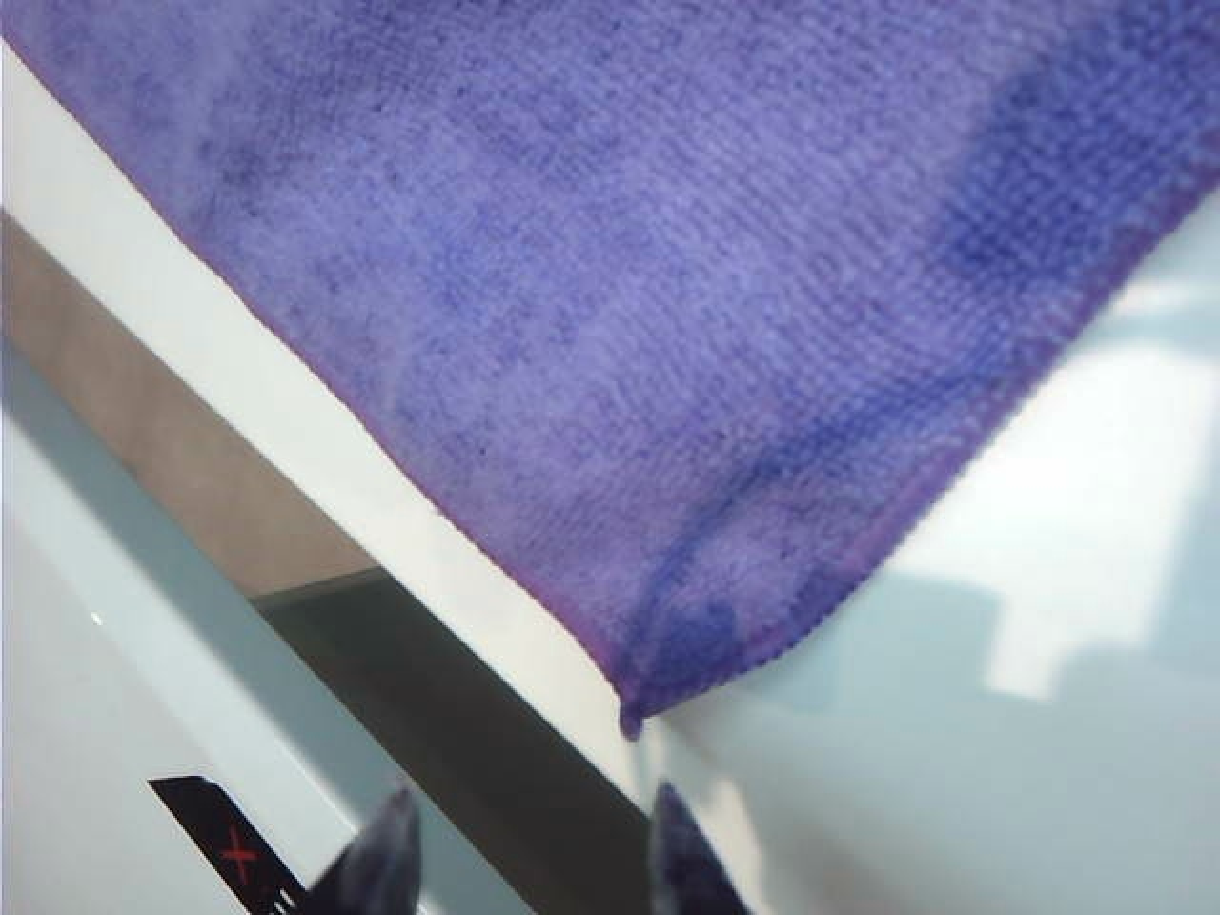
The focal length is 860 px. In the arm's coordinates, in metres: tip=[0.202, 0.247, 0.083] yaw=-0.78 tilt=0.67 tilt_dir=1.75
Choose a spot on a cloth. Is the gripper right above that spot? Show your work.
Cloth: pixel (683, 286)
Spot straight below the gripper: (726, 654)
Error right in the picture: about -0.007 m
Error up in the picture: about 0.055 m
Picture right, in the arm's axes = (cos(yaw), sin(yaw)) = (cos(-0.78), sin(-0.78)) = (0.711, -0.703)
Picture up, in the arm's axes = (-sin(yaw), cos(yaw)) = (0.703, 0.711)
Move = error right * picture right + error up * picture up = -0.007 * (0.711, -0.703) + 0.055 * (0.703, 0.711) = (0.034, 0.044) m
Goal = tip + move = (0.202, 0.247) + (0.034, 0.044) = (0.236, 0.291) m
Distance to move = sqrt(0.034^2 + 0.044^2) = 0.056 m
Lined up (within 0.02 m)? 0.056 >= 0.02, so no
